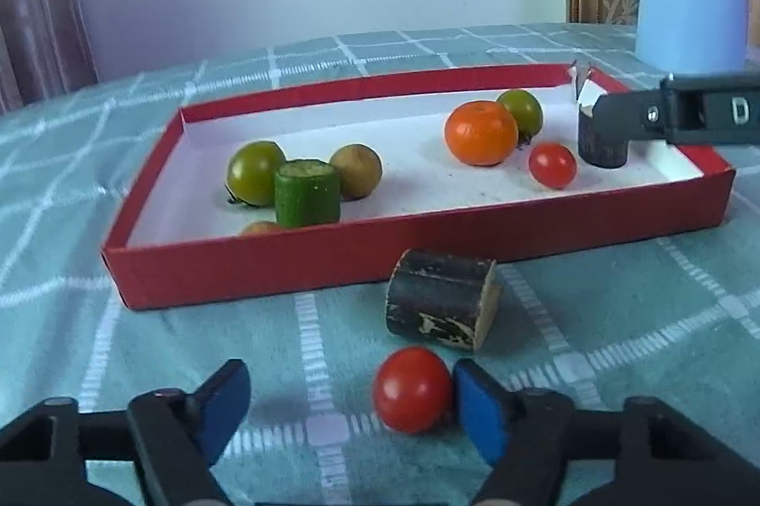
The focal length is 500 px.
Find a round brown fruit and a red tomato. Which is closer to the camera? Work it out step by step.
Round brown fruit: pixel (360, 169), depth ≈ 26.2 cm
Red tomato: pixel (412, 384), depth ≈ 13.8 cm
Compare the depths: 13.8 < 26.2
Closer to the camera: red tomato
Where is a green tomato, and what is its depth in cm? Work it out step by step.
Location: (252, 169)
Edge pixels: (245, 202), (263, 141)
Size in pixels = √((263 − 245)² + (202 − 141)²) = 64 px
True size ≈ 3.5 cm
Distance = focal length × true size ÷ size in pixels = 500 × 3.5 ÷ 64 = 27.3 cm
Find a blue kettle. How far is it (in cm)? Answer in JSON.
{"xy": [695, 3], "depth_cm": 41.7}
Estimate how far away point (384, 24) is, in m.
1.115
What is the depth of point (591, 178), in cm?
27.7
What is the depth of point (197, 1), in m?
1.102
